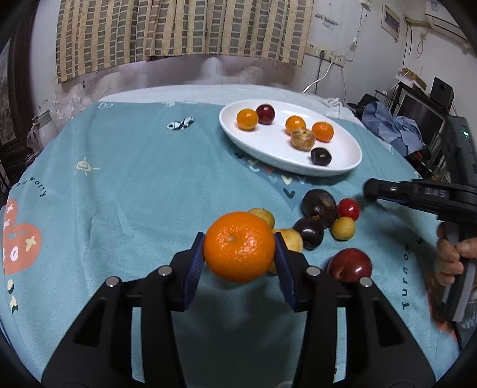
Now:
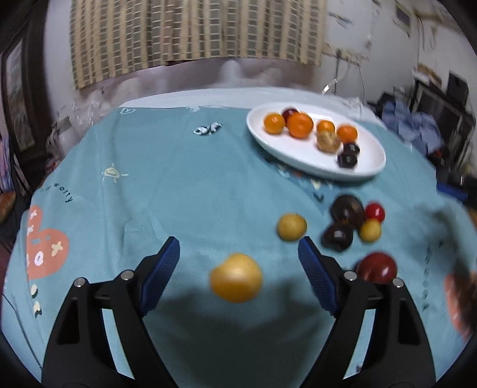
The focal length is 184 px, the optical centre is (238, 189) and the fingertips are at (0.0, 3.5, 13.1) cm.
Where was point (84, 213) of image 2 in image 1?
[56, 207]
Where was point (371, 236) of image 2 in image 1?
[345, 233]
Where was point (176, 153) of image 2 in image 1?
[147, 147]
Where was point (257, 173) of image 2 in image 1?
[227, 167]
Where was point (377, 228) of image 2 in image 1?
[351, 225]
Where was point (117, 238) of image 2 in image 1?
[84, 230]
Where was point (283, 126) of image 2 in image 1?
[257, 122]
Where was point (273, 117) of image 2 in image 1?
[246, 113]
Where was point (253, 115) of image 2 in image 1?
[227, 110]
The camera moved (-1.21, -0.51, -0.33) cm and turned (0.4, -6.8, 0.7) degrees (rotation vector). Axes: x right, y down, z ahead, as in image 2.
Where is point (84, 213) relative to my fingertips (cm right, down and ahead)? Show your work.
Same point in image 1: (56, 207)
Lens distortion: too large to triangulate
Estimated depth ≈ 16.7 cm
Right of the camera ≈ -19.1 cm
Down from the camera ≈ 3.0 cm
Offset = (right, down, depth) - fingertips = (-19.1, 3.0, 16.7) - (0.0, 3.5, 13.1) = (-19.1, -0.5, 3.6) cm
Between the fingers? no
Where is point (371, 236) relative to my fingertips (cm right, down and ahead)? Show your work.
Same point in image 1: (345, 233)
Lens distortion: too large to triangulate
Estimated depth ≈ 15.2 cm
Right of the camera ≈ 14.1 cm
Down from the camera ≈ 5.0 cm
Offset = (right, down, depth) - fingertips = (14.1, 5.0, 15.2) - (0.0, 3.5, 13.1) = (14.1, 1.5, 2.1) cm
Between the fingers? no
